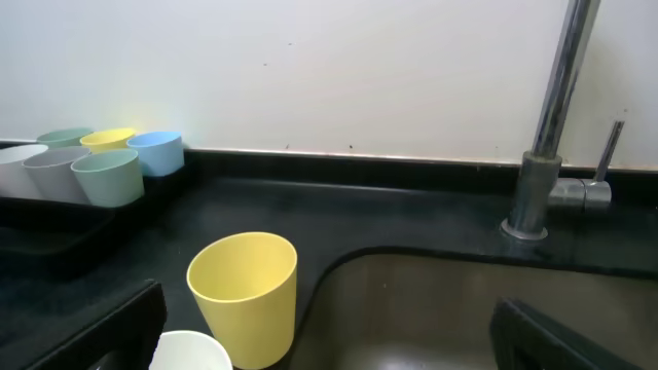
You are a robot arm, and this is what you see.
Moving the faucet over to the light green cup at (x=106, y=171) requires a horizontal shift in the frame to the left.
The way the faucet must go, vertically in the frame, to land at the yellow cup at (x=243, y=268) is down.
The yellow cup at (x=243, y=268) is the target; the vertical direction the light green cup at (x=106, y=171) needs to travel in the image is down.
